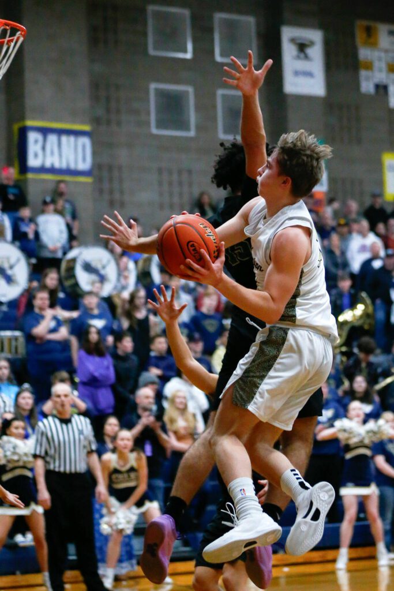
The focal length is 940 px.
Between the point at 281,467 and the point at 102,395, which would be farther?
the point at 102,395

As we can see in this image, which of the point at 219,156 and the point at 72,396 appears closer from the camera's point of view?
the point at 219,156

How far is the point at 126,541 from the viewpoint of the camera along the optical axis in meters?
9.12

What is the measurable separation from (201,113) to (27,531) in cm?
1136

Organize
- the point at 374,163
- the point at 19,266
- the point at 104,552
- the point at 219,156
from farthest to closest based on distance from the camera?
the point at 374,163 > the point at 19,266 > the point at 104,552 > the point at 219,156

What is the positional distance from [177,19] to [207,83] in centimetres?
136

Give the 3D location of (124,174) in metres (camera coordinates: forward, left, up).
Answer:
(17.80, 1.38, 2.30)

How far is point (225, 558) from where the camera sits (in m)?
4.28

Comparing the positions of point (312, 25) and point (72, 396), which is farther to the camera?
point (312, 25)

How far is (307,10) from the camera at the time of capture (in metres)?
19.4

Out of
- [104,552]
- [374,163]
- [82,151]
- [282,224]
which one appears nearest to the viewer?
[282,224]

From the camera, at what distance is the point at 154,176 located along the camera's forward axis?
1823cm

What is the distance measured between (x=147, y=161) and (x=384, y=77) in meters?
6.13

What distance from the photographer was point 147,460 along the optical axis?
9906mm

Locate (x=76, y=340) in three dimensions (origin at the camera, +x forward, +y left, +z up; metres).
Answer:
(11.05, 1.42, -0.52)

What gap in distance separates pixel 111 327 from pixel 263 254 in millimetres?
7218

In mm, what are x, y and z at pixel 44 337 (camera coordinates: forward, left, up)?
(10727, 1743, -483)

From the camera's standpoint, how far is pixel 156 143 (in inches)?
717

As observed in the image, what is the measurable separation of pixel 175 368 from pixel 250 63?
6.77 m

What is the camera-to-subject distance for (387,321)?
14.5 meters

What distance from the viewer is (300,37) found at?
742 inches

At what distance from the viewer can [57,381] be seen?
9234 mm

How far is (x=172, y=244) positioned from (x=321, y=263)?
2.69 feet
